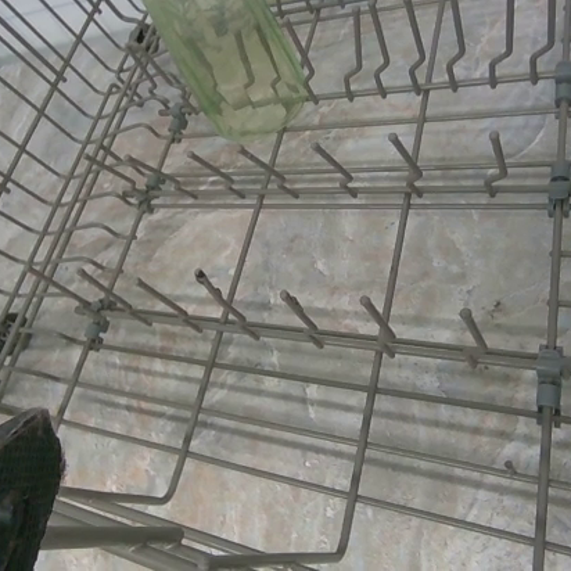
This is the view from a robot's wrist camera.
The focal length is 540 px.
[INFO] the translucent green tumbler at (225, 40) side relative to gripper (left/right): Left
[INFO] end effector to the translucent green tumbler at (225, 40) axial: 11 inches
